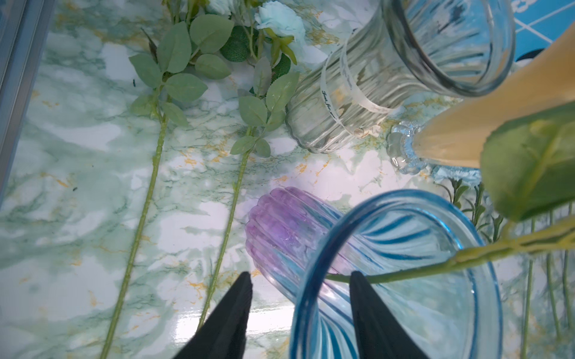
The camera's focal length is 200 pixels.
Suppose you drive the end effector forward by 14in. Would you still come up short of the green stem at (x=162, y=118)?
A. Yes B. No

B

how far to the vase at (x=440, y=46) from the fingertips
A. 7.2in B. 33.2in C. 15.5in D. 3.4in

A

The green stem at (x=162, y=118) sits on which side of the fingers, left or right?
A. left B. right

A

In the wrist image, what vertical offset does the green stem at (x=162, y=118) have from the end effector's pointing axis?
A. up 1.2in B. down 1.2in

A

